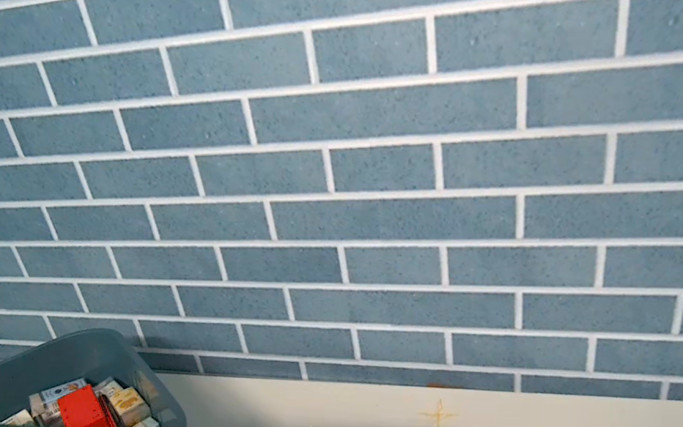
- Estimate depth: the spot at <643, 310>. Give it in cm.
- 37.6 centimetres
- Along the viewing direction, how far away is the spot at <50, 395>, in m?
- 0.476 metres
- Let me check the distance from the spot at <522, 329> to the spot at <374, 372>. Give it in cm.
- 15.4 centimetres
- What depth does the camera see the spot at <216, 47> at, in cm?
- 41.7 centimetres
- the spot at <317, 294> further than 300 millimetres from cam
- yes
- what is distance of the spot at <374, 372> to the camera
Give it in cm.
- 48.3 centimetres
